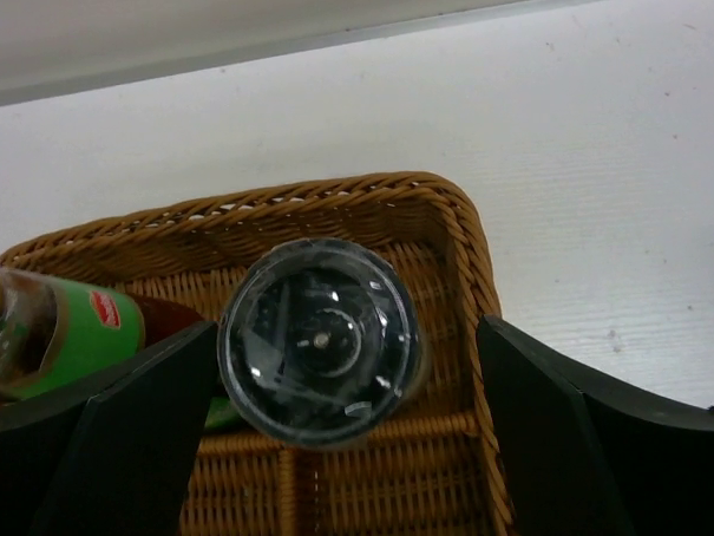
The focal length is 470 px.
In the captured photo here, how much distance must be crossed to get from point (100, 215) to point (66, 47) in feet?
0.55

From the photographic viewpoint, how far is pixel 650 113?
29.2 cm

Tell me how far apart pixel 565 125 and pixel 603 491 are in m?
0.28

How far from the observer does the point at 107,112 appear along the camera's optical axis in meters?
0.39

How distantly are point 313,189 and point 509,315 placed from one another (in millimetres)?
133

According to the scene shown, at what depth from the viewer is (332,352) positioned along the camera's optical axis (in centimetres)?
13.7

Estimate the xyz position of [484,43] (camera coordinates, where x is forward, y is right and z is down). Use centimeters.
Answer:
(33.5, 9.3, -16.4)

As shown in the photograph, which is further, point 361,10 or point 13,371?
point 361,10

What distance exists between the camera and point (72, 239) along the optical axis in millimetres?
273

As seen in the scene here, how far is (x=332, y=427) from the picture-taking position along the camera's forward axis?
0.428 feet

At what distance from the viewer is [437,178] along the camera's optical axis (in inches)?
9.29

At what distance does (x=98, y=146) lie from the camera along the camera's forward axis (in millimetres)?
375

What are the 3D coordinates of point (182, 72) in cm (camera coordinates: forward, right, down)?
(38.8, -14.6, -16.3)

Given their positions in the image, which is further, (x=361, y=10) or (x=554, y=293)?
(x=361, y=10)

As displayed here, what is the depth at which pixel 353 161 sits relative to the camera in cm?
32.3

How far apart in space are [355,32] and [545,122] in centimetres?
16.8

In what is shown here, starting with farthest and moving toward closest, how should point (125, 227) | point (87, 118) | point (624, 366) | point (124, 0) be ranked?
point (87, 118) → point (124, 0) → point (125, 227) → point (624, 366)

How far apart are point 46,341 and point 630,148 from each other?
0.32m

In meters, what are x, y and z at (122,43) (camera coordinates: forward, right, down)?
(0.399, -0.202, -0.194)

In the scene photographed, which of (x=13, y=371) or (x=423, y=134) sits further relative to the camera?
(x=423, y=134)

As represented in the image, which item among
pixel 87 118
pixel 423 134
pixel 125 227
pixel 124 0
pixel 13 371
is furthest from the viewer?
pixel 87 118

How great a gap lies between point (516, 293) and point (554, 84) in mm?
151

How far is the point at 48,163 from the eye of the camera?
380 millimetres
